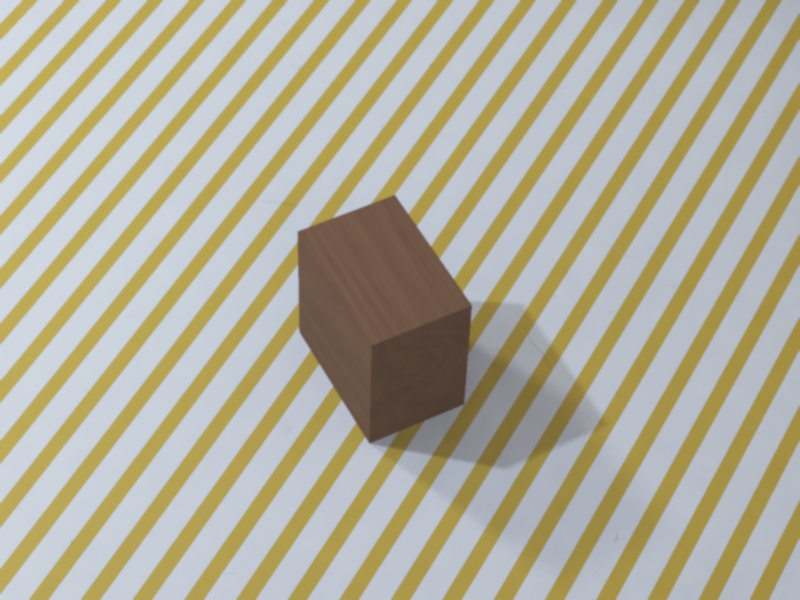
How far from the block at pixel [383, 317] is the point at [428, 19]? [m] Digits only.
=> 0.16
From where this photo was taken, how far away is the point at [428, 19]? [m] Digits only.
=> 0.68
Where along the depth axis is the point at [466, 303], counting from the camera? [m] Digits only.
=> 0.55
please estimate depth for the block at pixel [383, 317]
[m] Digits only.
=> 0.55
How far from the camera would you say the point at [279, 530] is? [m] Digits only.
=> 0.56
What's the depth of the point at [322, 279] in this frame? [m] Digits only.
=> 0.56
What's the depth of the point at [445, 325] in this frame? [m] Digits only.
=> 0.55
At what distance from the camera does the point at [345, 230] appear? [m] Digits only.
=> 0.57
